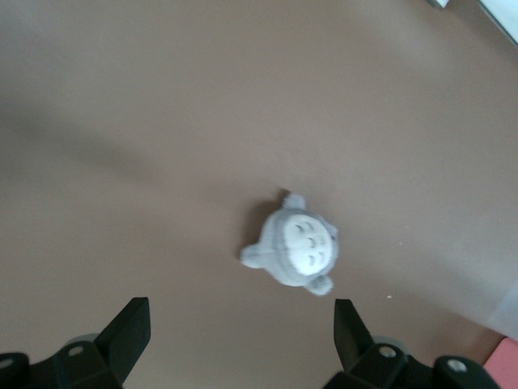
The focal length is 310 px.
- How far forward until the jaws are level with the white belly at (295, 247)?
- 6.1 inches.
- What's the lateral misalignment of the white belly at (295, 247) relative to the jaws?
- Right: 1.8 inches.
